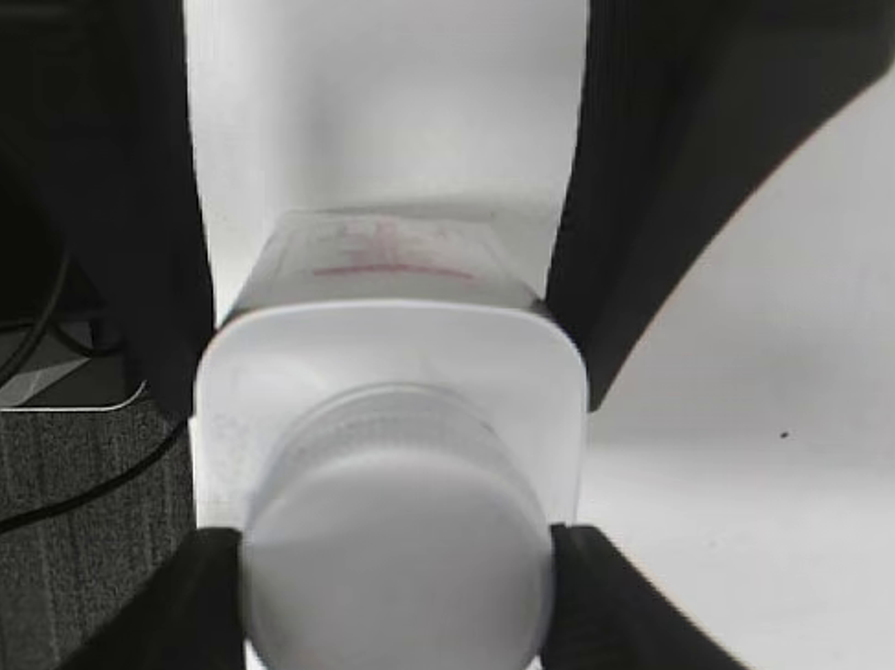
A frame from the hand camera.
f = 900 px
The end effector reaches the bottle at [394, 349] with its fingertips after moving 0.0 centimeters left, 2.9 centimeters up and 1.8 centimeters forward.
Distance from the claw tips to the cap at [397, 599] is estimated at 1.1 centimeters.
